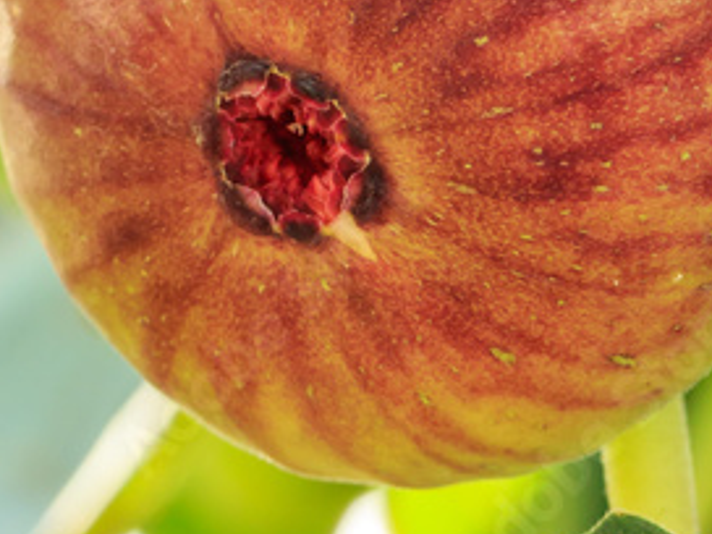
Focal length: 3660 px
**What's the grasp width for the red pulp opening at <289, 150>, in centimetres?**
Around 1.0 centimetres across.

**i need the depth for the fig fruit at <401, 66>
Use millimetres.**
198 millimetres.

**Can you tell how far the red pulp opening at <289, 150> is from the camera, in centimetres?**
Looks like 20.4 centimetres.

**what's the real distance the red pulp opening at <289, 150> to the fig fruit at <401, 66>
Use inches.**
It's about 0.4 inches.

